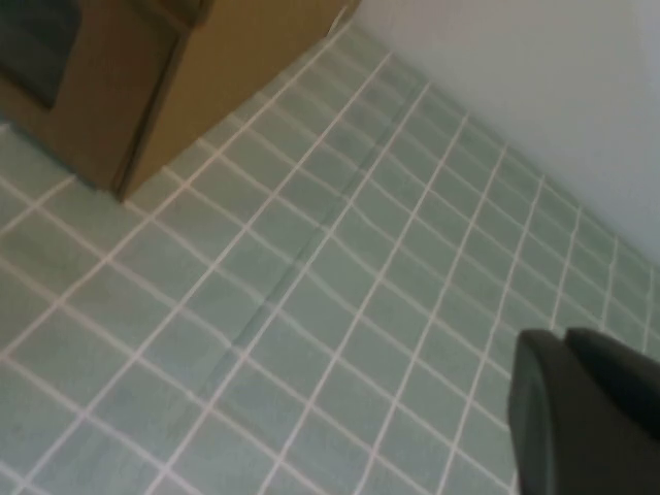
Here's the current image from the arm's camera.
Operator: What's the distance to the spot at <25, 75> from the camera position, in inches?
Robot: Maybe 13.1 in.
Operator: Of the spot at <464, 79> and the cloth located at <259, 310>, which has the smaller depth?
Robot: The cloth located at <259, 310>, it seems.
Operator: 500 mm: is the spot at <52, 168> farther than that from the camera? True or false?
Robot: False.
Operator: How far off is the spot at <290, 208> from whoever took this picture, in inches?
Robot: Roughly 17.0 in.
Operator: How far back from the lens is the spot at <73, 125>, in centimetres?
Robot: 33.5 cm, roughly.
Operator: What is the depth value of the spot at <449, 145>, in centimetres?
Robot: About 56.0 cm from the camera.
